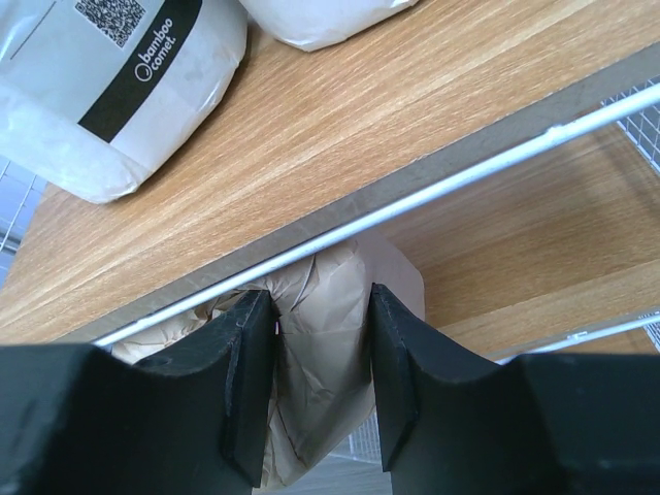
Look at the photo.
<question>Which one's further back, the point at column 254, row 426 or the point at column 297, row 451? Tell me briefly.</question>
<answer>The point at column 297, row 451 lies farther out.</answer>
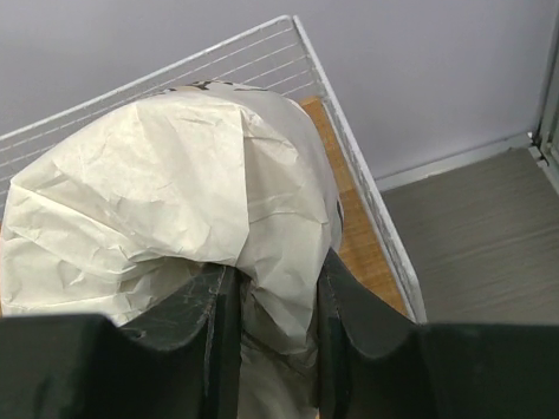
<question>Which one's further back, the point at column 531, row 248 or the point at column 364, row 377? Tell me briefly.</question>
<answer>The point at column 531, row 248 lies farther out.</answer>
